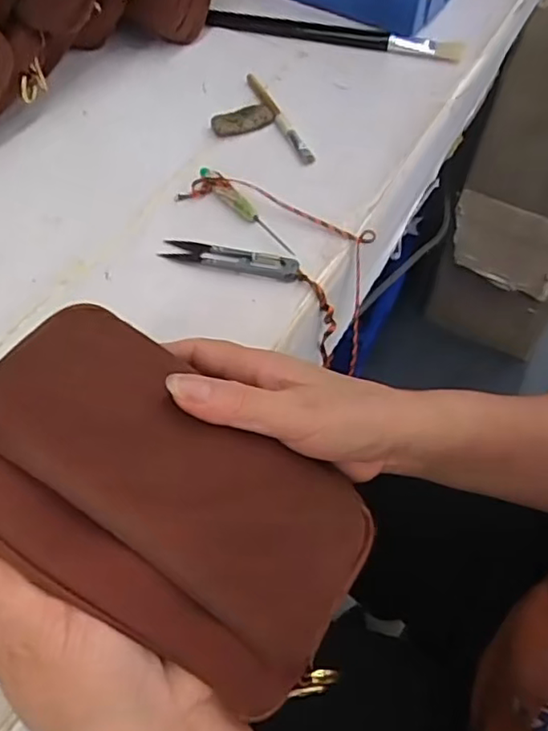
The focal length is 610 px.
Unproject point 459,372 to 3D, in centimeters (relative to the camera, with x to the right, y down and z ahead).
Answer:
(42.2, 1.6, 136.0)

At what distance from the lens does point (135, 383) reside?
287mm

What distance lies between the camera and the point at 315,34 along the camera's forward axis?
63.2 centimetres

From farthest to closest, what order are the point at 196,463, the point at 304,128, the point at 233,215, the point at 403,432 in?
1. the point at 304,128
2. the point at 233,215
3. the point at 403,432
4. the point at 196,463

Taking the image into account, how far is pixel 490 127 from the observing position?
36.61 inches

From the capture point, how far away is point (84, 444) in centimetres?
25.7

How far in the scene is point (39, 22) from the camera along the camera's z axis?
524 millimetres

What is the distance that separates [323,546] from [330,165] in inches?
13.58

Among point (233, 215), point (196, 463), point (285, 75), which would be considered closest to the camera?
point (196, 463)

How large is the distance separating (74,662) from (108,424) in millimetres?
92

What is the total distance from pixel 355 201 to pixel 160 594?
357 mm

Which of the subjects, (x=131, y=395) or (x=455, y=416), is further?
(x=455, y=416)

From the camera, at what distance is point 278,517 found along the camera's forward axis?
0.279 m

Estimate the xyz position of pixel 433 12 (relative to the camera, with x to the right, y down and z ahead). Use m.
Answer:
(0.176, -0.386, 0.666)

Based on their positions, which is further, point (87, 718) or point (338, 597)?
point (338, 597)

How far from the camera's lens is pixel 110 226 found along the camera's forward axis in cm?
48.4

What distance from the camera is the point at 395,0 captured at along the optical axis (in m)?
0.618

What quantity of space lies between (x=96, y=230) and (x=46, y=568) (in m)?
0.310

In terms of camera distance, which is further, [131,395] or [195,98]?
[195,98]

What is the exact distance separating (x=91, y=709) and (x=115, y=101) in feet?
1.656

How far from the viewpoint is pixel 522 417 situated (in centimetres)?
35.1

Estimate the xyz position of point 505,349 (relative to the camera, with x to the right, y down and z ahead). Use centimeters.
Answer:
(53.1, -3.7, 136.2)

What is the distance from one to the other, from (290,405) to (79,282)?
217 mm
